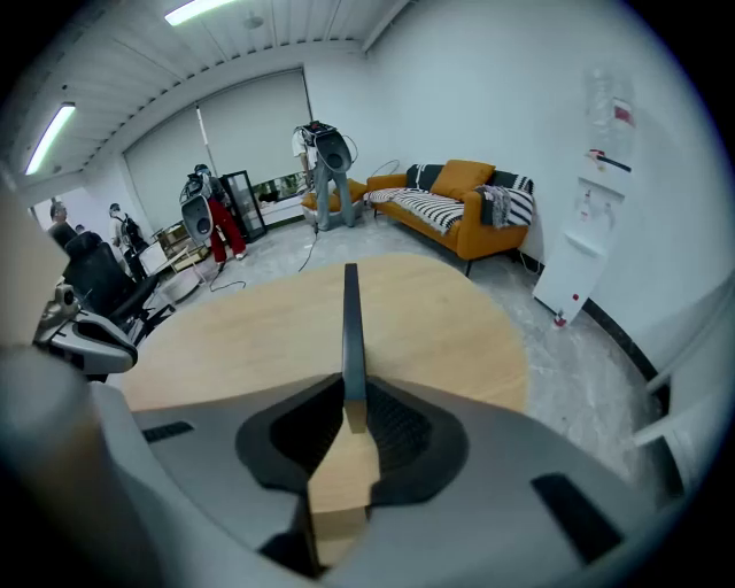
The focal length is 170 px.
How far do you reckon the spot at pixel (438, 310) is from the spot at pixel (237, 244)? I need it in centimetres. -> 231.5 cm.
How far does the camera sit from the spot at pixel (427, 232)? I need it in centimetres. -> 122.4 cm.
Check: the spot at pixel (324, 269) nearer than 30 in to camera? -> Yes.
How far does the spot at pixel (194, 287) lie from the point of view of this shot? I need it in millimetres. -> 1543 mm.
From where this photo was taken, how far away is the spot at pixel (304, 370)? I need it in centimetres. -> 25.2 cm.
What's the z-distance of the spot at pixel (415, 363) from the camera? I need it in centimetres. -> 23.7 cm.
